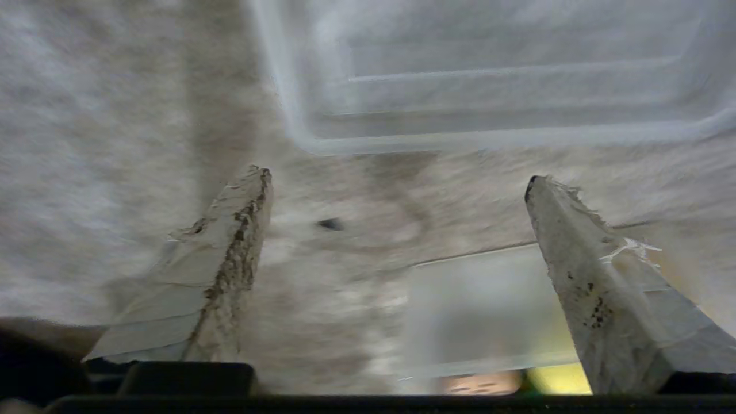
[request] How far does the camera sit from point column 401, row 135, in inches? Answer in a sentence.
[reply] The range from the camera to point column 401, row 135 is 7.1 inches.
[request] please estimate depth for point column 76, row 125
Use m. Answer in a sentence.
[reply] In this image, the depth of point column 76, row 125 is roughly 0.176 metres.
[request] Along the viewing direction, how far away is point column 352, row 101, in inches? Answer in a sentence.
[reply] Measured from the camera, point column 352, row 101 is 6.6 inches away.
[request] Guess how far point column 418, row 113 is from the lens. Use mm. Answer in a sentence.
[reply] From the viewpoint of this photo, point column 418, row 113 is 172 millimetres away.
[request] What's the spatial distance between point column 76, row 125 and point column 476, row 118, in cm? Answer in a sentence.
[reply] The vector from point column 76, row 125 to point column 476, row 118 has a length of 19.1 centimetres.
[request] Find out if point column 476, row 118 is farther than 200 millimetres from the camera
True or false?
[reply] False
